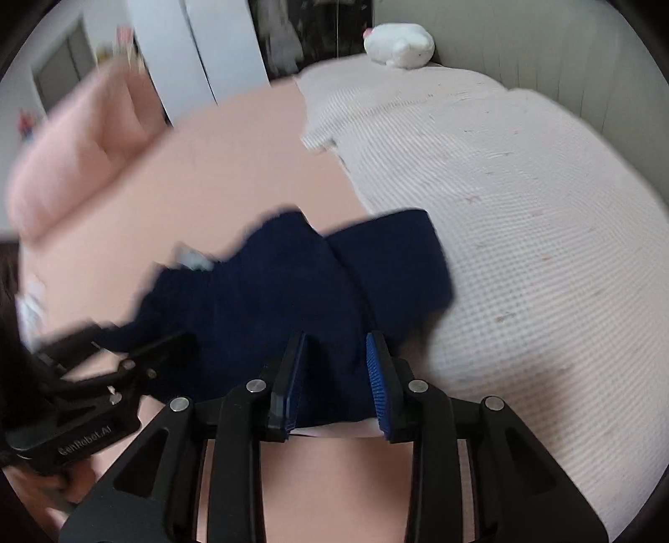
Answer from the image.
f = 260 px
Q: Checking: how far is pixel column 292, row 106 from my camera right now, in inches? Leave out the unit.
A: 22.9
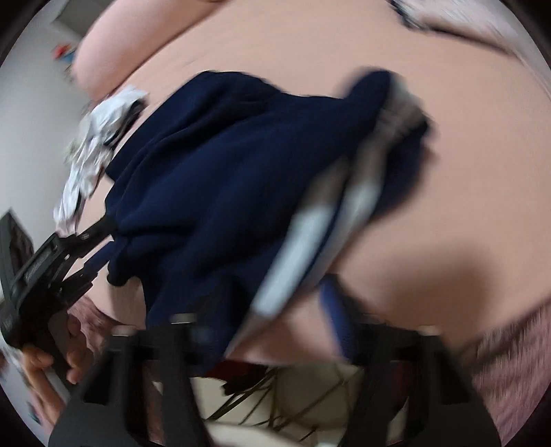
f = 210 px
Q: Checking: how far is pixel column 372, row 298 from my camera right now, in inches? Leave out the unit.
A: 4.5
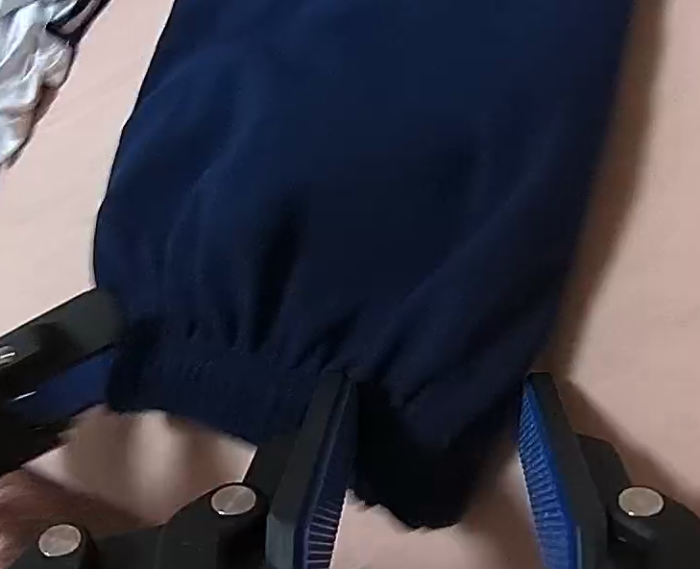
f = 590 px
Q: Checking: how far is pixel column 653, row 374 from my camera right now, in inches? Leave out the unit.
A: 3.8
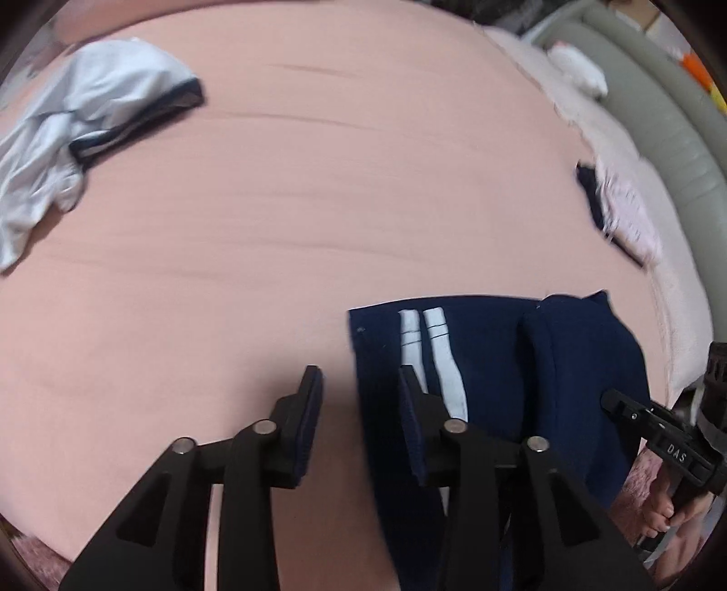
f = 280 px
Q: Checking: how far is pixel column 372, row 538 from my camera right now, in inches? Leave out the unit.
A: 5.3
